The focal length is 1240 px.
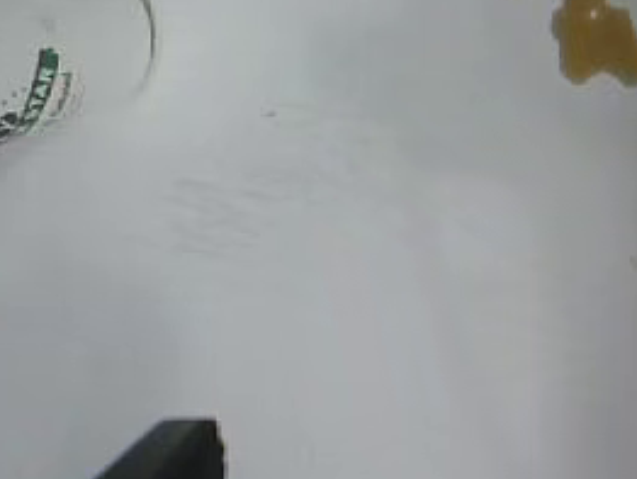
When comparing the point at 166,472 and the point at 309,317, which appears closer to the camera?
the point at 166,472

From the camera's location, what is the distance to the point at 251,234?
0.43 meters

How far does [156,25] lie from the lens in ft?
1.50

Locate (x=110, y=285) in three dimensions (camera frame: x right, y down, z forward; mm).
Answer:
(-76, 17, 482)

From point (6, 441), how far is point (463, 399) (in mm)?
226

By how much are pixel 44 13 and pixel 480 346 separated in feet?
0.56

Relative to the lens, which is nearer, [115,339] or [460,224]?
[460,224]

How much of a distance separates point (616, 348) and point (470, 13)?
0.357 feet

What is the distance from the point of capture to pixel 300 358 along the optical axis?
0.42 m

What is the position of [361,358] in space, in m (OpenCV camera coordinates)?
(0.014, 0.038, 0.404)

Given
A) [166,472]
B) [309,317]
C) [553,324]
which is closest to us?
[166,472]

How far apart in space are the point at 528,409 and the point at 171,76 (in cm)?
18.1

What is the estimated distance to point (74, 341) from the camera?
497 millimetres

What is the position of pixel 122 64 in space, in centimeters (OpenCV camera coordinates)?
(-6.7, -6.1, 44.2)

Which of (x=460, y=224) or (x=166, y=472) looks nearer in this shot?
(x=166, y=472)

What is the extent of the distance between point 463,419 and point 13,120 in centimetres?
16.5

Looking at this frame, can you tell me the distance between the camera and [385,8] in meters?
0.39

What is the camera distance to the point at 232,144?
0.44 m

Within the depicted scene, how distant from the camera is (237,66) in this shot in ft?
1.42

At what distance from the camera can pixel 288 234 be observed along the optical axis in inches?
16.60

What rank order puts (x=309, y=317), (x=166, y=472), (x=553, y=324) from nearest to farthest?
(x=166, y=472)
(x=553, y=324)
(x=309, y=317)

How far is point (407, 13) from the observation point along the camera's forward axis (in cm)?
38.4

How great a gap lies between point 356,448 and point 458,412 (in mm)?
44
